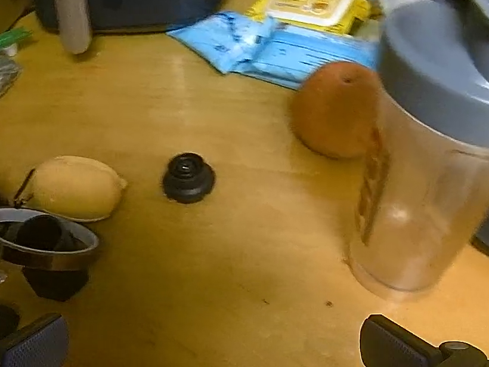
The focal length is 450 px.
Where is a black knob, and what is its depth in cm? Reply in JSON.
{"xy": [188, 178], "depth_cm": 33.0}
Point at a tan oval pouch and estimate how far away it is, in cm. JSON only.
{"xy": [79, 190], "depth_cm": 30.2}
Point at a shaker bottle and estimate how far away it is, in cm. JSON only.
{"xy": [449, 154], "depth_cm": 17.1}
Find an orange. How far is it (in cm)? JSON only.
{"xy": [333, 118], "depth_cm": 32.6}
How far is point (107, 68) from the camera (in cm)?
46.9
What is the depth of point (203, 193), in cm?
33.8
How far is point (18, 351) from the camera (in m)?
0.092
